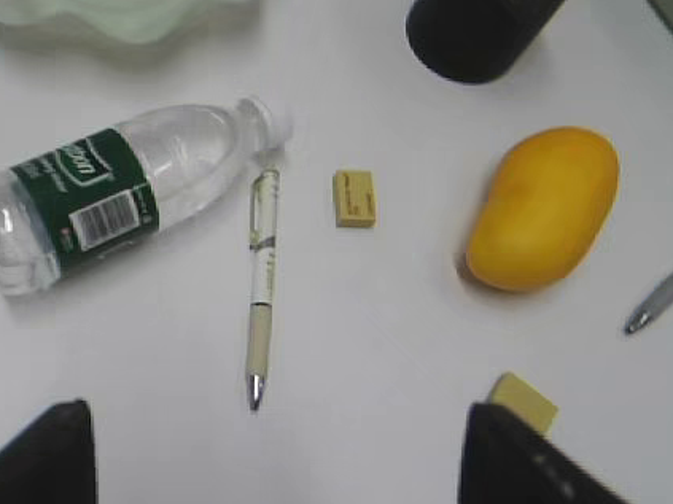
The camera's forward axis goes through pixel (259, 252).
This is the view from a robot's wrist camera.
**Question:** Measured from the gripper fingertips, where does the mango sit? Use millimeters and the camera axes x right, y down, z forward, and give x, y, z.
**Answer:** (151, -59, 292)

**Question:** Assuming camera axes x right, y down, z forward, what's the position vector of the bottle with respect to the gripper fingertips, in millimeters?
**Answer:** (-95, -48, 236)

